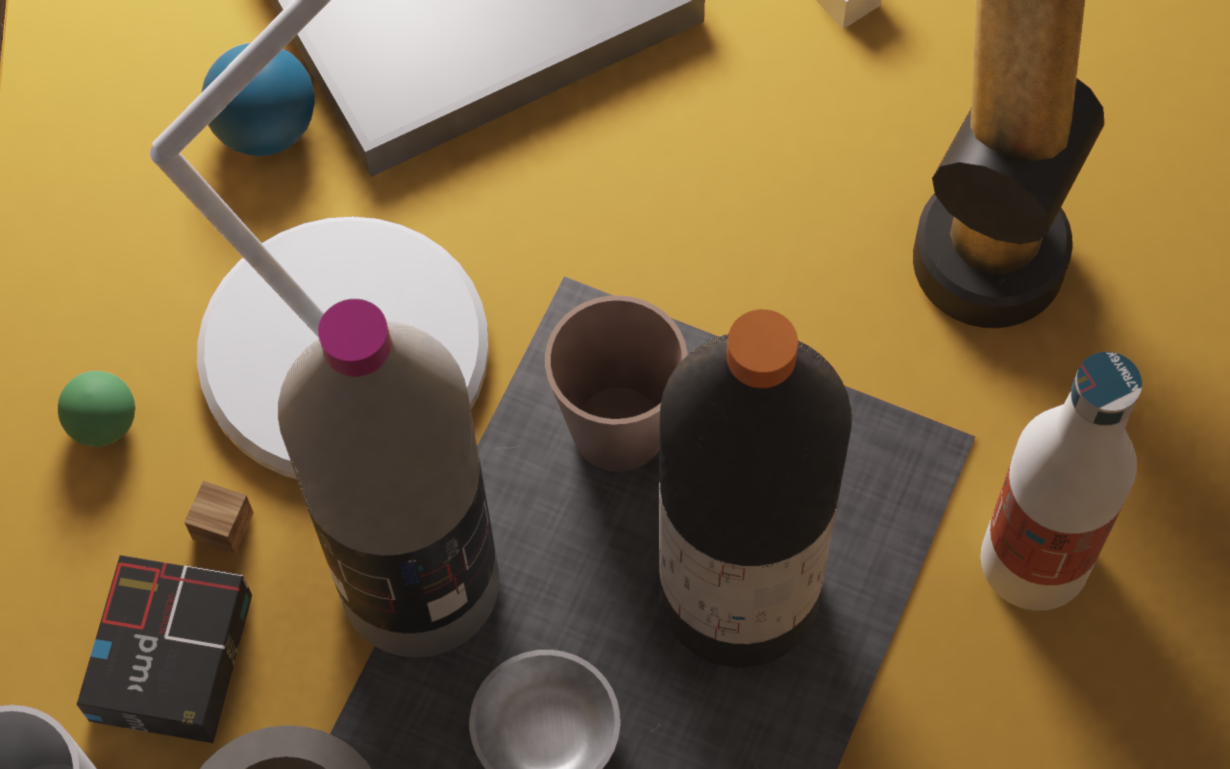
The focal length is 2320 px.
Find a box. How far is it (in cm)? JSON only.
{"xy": [165, 649], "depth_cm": 123.2}
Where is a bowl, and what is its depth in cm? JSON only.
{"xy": [545, 714], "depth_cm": 124.1}
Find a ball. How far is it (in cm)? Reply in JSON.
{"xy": [96, 409], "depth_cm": 128.3}
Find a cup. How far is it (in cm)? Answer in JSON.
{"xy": [613, 377], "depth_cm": 131.2}
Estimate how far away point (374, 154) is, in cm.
137.0
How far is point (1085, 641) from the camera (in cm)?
125.9
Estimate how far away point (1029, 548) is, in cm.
119.6
